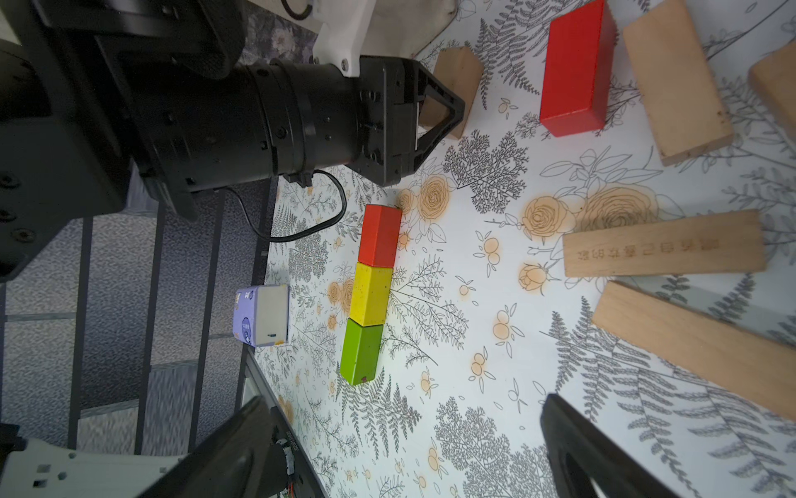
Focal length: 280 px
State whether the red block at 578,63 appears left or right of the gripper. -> Right
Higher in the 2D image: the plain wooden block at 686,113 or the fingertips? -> The plain wooden block at 686,113
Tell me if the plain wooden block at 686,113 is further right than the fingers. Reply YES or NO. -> YES
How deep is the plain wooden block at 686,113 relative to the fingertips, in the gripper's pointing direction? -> About 0.086 m
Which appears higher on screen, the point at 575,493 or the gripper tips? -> The gripper tips
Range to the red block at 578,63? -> About 0.157 m
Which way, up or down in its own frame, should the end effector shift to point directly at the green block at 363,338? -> Down
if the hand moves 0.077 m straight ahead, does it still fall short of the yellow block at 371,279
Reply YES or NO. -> YES
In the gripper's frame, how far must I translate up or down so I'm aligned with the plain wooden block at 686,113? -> 0.084 m up
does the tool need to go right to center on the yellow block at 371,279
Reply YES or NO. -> NO
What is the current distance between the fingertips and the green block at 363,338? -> About 0.209 m
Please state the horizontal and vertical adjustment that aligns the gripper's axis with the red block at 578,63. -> 0.098 m right, 0.106 m up
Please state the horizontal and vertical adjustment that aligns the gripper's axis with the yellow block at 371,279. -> 0.033 m left, 0.066 m down
